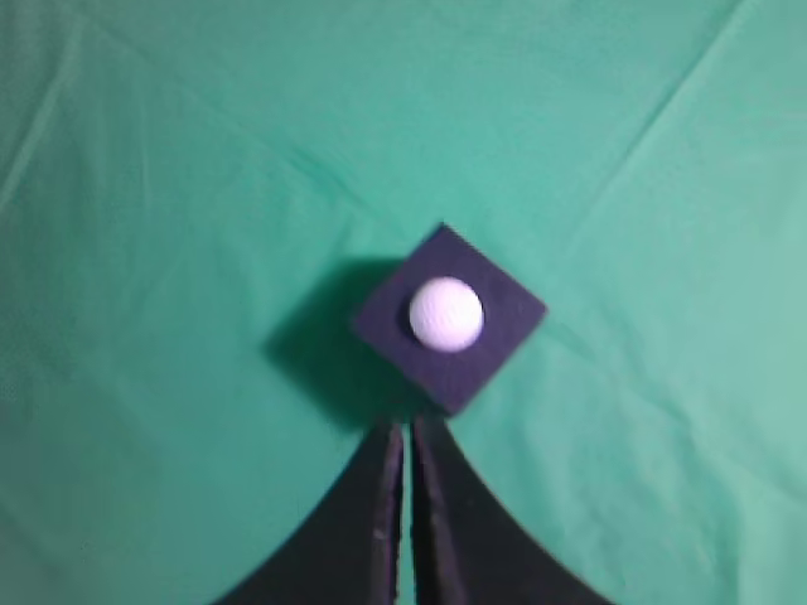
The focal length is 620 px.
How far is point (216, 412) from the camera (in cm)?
45.7
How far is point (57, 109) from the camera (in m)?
0.529
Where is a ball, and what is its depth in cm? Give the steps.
Location: (444, 314)
Opposite edges: (445, 277), (445, 352)
Size in pixels = 352 − 277 = 75 px
Real size ≈ 4.4 cm
Depth = focal length × real size / size in pixels = 620 × 4.4 / 75 = 36.4 cm
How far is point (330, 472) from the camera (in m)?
0.437
